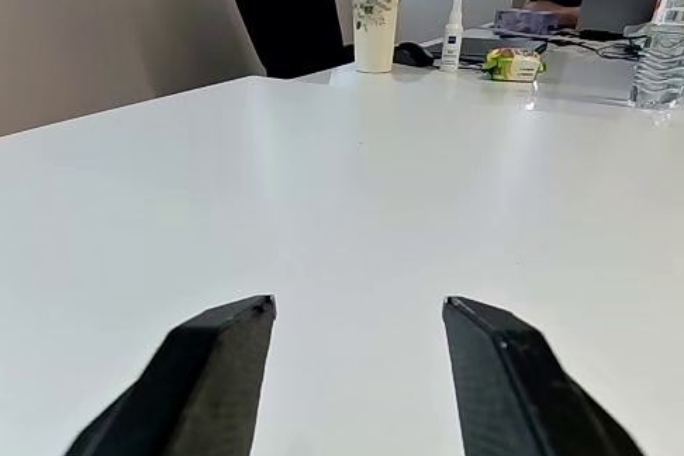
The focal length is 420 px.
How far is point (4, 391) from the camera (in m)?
0.181
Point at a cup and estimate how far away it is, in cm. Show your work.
Location: (376, 20)
Opposite edges: (353, 21), (396, 21)
Apparent size = 396 − 353 = 43 px
Actual size ≈ 7.2 cm
Depth = focal length × actual size ÷ apparent size = 420 × 7.2 ÷ 43 = 70.3 cm
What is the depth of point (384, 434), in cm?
16.3
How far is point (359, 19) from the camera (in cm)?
72.9
